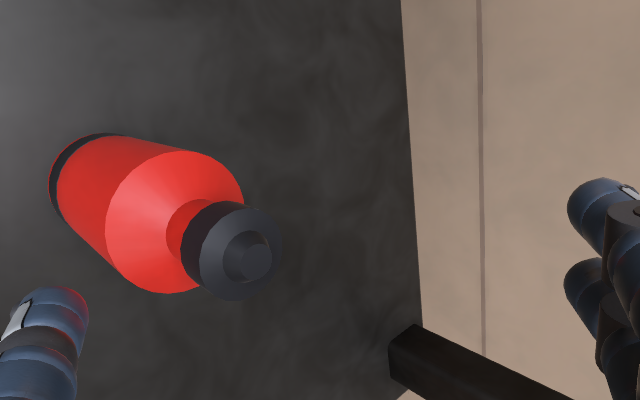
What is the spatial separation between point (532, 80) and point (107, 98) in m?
0.731

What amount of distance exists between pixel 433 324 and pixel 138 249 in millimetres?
1106

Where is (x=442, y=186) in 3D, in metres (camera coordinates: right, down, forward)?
(0.271, -0.030, 1.004)

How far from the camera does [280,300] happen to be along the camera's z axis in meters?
0.368

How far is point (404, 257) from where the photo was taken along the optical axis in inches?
18.36

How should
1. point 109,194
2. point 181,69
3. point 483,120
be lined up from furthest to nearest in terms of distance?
point 483,120 > point 181,69 > point 109,194

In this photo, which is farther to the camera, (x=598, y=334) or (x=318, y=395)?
(x=318, y=395)

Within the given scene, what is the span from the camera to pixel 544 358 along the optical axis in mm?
947

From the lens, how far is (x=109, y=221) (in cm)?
16.8

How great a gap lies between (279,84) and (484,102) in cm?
64.1

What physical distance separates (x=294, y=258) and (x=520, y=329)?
78.3 centimetres

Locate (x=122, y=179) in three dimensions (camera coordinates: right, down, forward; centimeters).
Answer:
(-7.4, -0.8, 17.0)

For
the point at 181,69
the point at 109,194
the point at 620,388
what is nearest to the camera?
the point at 620,388

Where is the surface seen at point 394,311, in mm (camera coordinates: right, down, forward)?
(77, 116, 472)

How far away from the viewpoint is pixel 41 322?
0.109 meters

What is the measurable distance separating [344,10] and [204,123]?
14.9 centimetres

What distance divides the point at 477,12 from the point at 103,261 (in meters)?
0.777

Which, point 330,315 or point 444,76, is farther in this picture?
point 444,76

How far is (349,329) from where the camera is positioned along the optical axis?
1.412 feet

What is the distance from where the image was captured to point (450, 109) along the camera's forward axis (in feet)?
3.035

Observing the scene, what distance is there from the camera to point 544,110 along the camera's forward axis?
0.783m

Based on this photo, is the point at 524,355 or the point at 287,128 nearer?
the point at 287,128

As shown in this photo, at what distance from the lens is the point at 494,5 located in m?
0.790
